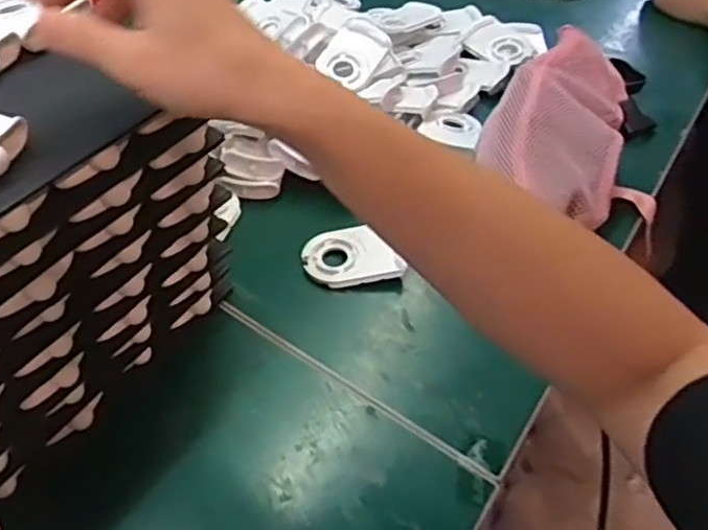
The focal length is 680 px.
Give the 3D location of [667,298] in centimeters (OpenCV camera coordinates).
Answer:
(13.8, 1.1, 34.7)

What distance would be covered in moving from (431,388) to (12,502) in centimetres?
28.5

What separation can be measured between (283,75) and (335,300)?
0.297m

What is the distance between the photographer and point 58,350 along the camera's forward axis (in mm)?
392

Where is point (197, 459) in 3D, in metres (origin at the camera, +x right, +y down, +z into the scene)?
(-0.109, 0.127, 0.467)

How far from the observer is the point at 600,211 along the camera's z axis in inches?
23.71

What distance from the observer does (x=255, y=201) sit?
0.622m

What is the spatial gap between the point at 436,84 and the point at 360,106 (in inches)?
17.55

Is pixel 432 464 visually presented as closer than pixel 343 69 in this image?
Yes

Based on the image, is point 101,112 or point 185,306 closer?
point 101,112

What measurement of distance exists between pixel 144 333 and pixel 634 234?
43.7 centimetres

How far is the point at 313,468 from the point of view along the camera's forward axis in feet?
1.517

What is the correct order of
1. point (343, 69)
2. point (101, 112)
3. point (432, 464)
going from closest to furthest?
1. point (101, 112)
2. point (432, 464)
3. point (343, 69)

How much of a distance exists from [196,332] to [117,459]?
10.5cm

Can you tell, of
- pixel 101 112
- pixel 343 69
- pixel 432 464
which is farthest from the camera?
pixel 343 69

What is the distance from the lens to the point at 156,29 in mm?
274

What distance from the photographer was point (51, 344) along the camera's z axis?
390mm

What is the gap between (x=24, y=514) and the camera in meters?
0.416

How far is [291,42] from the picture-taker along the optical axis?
68.8cm

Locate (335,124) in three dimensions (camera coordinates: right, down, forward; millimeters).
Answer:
(-10, -62, 295)

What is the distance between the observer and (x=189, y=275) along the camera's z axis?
1.584 ft

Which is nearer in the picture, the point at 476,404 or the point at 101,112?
the point at 101,112

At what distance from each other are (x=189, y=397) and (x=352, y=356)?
0.123 metres
